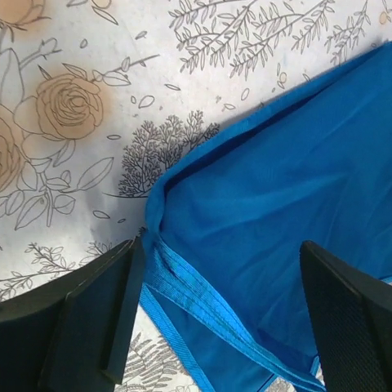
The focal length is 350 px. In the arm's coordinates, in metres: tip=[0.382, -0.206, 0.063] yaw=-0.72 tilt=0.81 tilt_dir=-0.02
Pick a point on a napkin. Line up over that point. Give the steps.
Napkin: at (293, 188)
Going straight down, the gripper lands at: (169, 212)
Offset right in the picture ≈ 0.091 m
Offset up in the picture ≈ -0.007 m (measured in the arm's xy plane; from this camera angle, the point appears above the landing spot)
Picture right, in the arm's axes = (cos(yaw), sin(yaw)) = (cos(-0.72), sin(-0.72)) = (0.752, -0.659)
Picture up, in the arm's axes = (-sin(yaw), cos(yaw)) = (0.659, 0.752)
Move = offset right · picture right + offset up · picture up = 0.091 · (0.752, -0.659) + (-0.007) · (0.659, 0.752) = (0.064, -0.065) m
Goal = tip + move = (0.382, -0.206) + (0.064, -0.065) = (0.446, -0.271) m
Distance to move = √(0.064² + (-0.065)²) = 0.091 m
Already lined up (within 0.02 m)? 0.091 ≥ 0.02, so no
